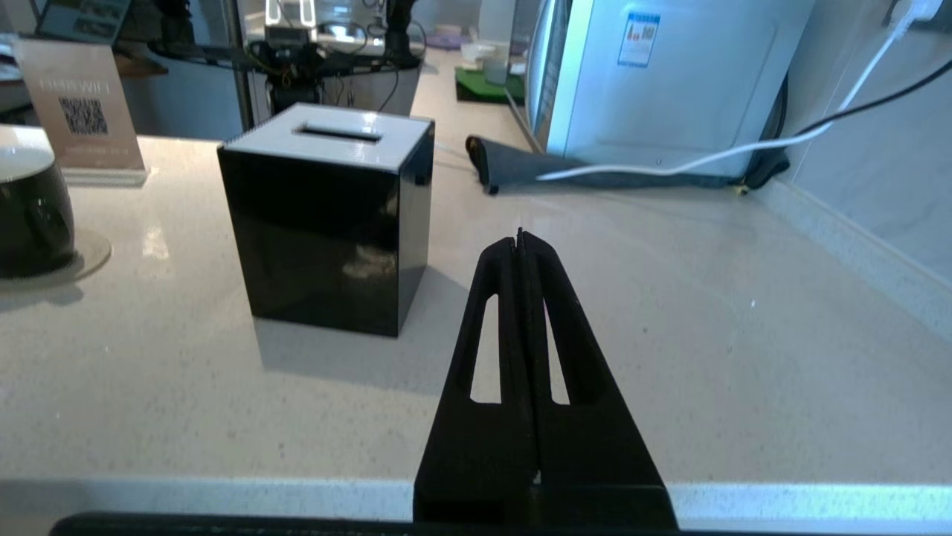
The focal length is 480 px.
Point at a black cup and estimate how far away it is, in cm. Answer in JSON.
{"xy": [38, 251], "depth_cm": 41.8}
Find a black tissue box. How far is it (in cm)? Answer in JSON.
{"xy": [329, 170], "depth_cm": 32.8}
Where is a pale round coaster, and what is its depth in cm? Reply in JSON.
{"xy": [94, 248], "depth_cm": 47.5}
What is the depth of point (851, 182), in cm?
65.2
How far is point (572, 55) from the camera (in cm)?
68.0
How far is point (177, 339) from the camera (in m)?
0.381
